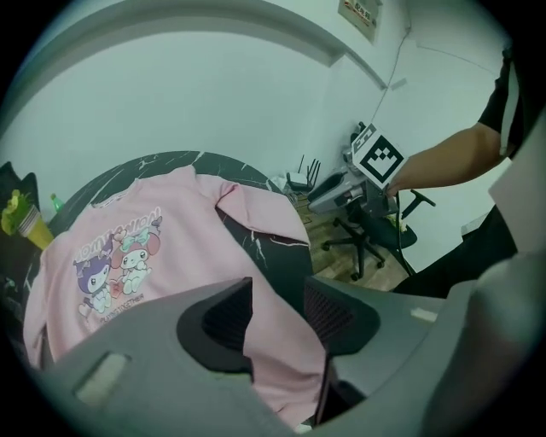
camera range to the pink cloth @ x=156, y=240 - 15.3 centimeters
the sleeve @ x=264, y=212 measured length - 19.9 centimeters
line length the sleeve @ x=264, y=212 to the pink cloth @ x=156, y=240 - 18.7 centimeters
